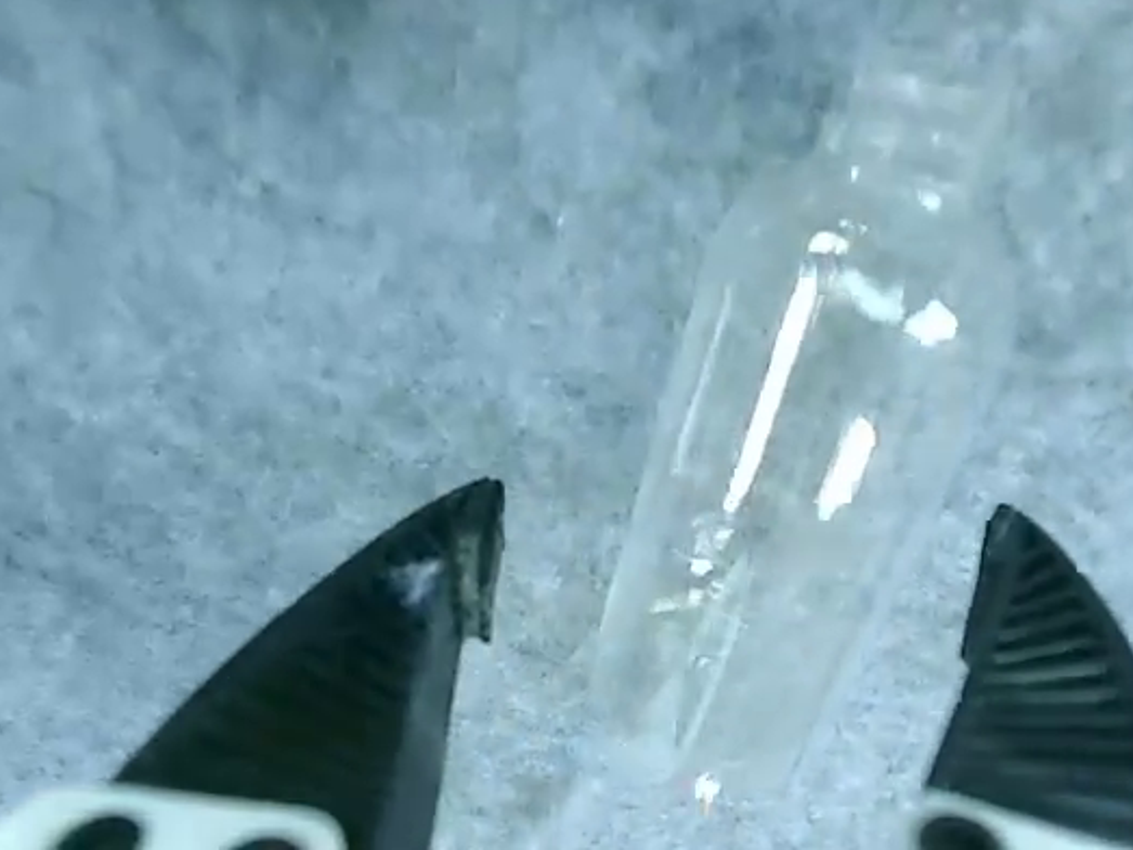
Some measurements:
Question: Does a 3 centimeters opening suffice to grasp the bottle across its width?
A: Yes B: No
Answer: B

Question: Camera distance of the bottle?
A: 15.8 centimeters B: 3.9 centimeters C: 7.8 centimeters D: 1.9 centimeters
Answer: A

